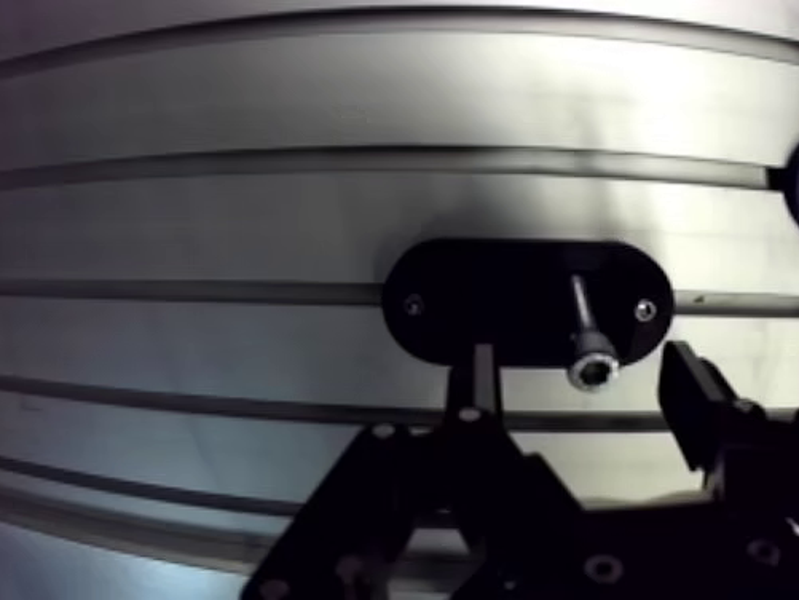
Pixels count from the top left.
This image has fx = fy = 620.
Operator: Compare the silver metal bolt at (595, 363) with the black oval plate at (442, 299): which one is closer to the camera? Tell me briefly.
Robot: The silver metal bolt is closer.
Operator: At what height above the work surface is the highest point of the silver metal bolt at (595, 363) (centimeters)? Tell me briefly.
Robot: It reaches 5.6 centimeters.
